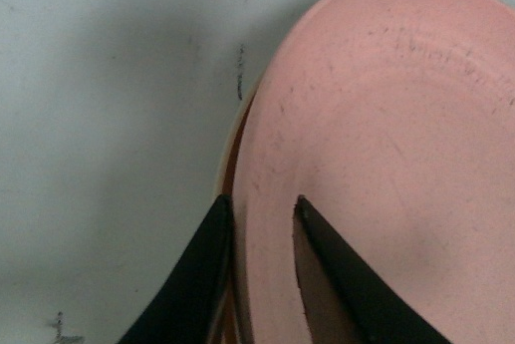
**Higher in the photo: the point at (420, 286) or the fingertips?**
the fingertips

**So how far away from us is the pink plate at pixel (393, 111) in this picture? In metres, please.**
0.170 metres

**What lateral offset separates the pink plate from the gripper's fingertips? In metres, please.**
0.067 metres to the right

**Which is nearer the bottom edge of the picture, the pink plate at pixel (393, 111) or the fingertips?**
the fingertips

